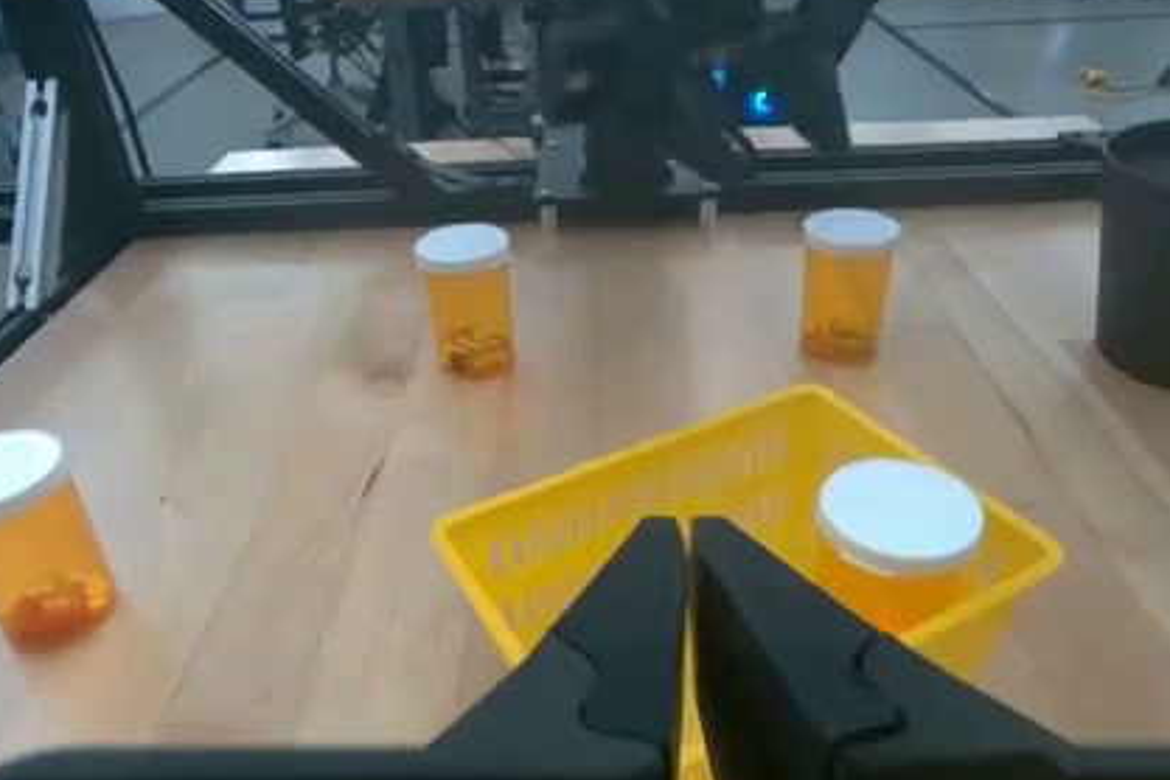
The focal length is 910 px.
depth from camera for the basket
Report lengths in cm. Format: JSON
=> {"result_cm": 33.1}
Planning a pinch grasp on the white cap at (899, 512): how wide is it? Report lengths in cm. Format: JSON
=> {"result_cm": 4.5}
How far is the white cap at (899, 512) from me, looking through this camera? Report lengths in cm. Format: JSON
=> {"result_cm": 26.2}
